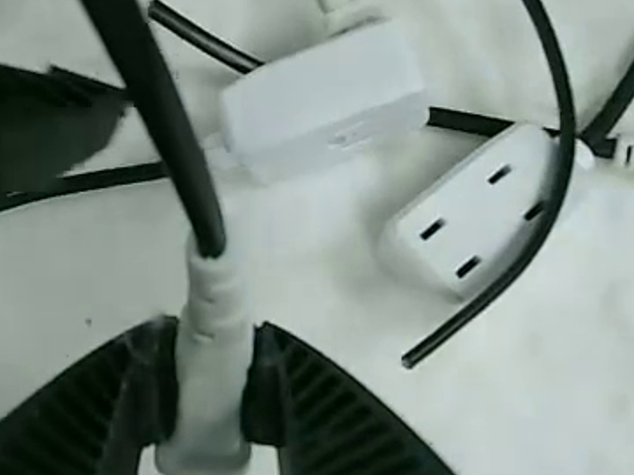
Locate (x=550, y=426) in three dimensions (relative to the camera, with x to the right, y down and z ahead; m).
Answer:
(0.056, 0.045, 0.196)

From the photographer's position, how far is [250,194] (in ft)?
0.70

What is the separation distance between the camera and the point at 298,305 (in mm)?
203

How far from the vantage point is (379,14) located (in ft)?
0.64

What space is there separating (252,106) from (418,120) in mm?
42

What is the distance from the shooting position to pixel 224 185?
0.697 feet

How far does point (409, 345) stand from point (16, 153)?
0.13 metres

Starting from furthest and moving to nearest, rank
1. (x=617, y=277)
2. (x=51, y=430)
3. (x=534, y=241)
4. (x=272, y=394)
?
1. (x=617, y=277)
2. (x=534, y=241)
3. (x=272, y=394)
4. (x=51, y=430)

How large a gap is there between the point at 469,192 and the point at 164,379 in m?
0.10

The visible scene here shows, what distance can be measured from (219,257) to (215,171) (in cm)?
10.2

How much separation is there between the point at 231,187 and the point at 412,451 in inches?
4.80

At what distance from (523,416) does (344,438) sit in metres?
0.10

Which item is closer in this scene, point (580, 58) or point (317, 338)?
point (317, 338)

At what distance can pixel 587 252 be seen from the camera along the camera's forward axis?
20.8 cm

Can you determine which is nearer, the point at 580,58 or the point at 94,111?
the point at 94,111

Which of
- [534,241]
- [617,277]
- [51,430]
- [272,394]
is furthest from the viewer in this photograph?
[617,277]

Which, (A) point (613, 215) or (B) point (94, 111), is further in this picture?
(A) point (613, 215)

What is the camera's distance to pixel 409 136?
217 mm

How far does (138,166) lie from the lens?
210 millimetres

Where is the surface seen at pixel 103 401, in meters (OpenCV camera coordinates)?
(-0.030, 0.023, 0.111)

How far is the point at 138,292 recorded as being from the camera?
0.669 feet

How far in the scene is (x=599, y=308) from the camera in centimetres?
20.4

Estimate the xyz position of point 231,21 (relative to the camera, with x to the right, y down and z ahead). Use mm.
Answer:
(-24, -62, 227)
